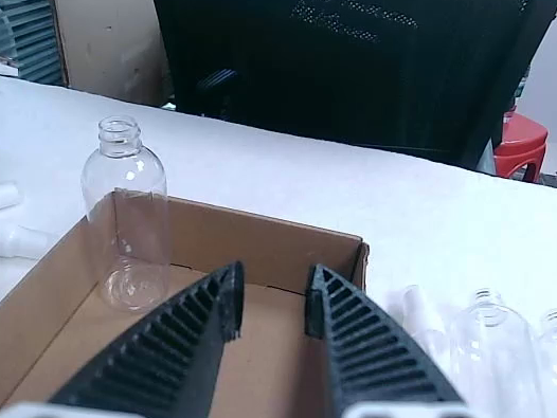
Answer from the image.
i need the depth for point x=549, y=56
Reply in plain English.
Around 203.6 cm.
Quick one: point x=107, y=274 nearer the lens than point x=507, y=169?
Yes.
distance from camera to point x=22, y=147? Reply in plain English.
Close to 44.7 cm.
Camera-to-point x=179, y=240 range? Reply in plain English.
About 33.3 cm.
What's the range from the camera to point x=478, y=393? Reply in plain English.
Around 29.0 cm.
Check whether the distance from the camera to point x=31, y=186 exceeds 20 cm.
Yes.
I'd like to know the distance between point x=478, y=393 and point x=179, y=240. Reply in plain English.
Around 21.3 cm, point to point.
